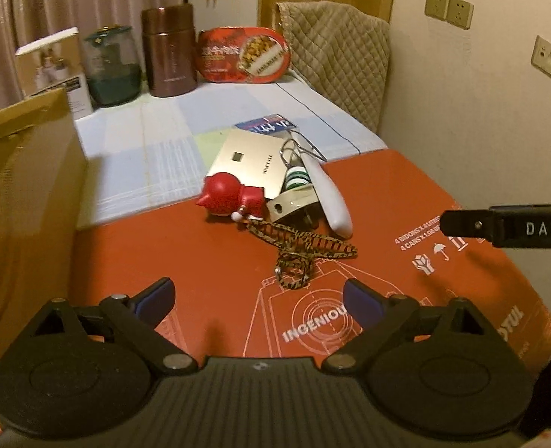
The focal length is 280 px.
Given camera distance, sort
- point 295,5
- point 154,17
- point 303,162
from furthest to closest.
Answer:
point 295,5
point 154,17
point 303,162

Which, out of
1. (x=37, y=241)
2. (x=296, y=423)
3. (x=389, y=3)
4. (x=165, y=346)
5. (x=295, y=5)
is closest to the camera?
(x=296, y=423)

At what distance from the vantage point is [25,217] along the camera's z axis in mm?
148

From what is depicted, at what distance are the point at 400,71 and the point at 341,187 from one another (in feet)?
2.498

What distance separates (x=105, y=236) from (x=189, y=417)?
0.906 feet

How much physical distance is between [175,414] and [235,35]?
0.641 meters

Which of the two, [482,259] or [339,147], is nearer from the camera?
[482,259]

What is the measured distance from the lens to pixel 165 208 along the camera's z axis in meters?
0.296

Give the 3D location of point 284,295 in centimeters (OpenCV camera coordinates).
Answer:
(0.8, 6.2, 23.8)

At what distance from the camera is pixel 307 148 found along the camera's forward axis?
0.334 m

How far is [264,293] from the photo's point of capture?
0.238m

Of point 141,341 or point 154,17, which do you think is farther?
point 154,17

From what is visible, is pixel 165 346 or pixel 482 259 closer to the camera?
pixel 165 346

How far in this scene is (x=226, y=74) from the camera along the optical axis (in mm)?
548

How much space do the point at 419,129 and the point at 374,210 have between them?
28.39 inches

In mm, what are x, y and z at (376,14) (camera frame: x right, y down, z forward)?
(354, -694, 697)

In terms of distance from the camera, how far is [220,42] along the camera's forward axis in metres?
0.507

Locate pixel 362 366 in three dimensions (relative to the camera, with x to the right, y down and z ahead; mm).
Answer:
(22, 35, 60)

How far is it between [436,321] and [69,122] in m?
0.397

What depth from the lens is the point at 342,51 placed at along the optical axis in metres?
0.681

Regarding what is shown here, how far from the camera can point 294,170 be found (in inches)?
12.38

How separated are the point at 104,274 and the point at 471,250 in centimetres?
41.3

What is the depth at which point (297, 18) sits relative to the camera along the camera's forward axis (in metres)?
0.562
